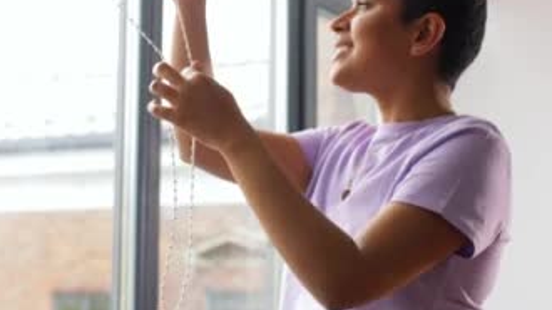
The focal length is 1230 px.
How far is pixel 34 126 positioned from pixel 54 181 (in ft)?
0.62

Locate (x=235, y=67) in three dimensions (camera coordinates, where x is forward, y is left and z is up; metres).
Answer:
(2.61, 0.09, 0.18)

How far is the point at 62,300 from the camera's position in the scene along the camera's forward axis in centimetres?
321

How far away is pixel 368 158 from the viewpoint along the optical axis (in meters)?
1.47

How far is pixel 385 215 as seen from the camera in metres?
1.28

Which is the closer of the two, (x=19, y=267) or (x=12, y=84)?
(x=12, y=84)

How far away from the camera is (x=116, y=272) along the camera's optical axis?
215 centimetres

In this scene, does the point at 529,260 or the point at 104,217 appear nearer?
the point at 104,217

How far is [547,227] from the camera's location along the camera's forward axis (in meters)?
3.00

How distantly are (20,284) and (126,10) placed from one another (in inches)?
52.4

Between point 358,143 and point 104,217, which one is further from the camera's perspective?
point 104,217

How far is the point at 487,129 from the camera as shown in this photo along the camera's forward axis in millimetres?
1401

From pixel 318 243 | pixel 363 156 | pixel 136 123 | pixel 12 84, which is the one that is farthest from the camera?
pixel 12 84

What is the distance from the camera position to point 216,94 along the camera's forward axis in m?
1.23

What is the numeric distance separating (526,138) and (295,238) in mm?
1932

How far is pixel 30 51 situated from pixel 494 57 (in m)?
1.17

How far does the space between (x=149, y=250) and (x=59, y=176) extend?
2.56 ft

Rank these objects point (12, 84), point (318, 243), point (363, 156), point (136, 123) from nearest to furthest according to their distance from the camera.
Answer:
point (318, 243) → point (363, 156) → point (136, 123) → point (12, 84)

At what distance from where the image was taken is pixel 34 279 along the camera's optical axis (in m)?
3.37

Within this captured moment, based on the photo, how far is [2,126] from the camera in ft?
8.21

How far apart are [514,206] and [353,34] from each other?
166 cm

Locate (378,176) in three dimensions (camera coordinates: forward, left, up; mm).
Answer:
(1404, -116, -25)

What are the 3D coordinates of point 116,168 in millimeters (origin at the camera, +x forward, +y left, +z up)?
(2152, 281, -24)
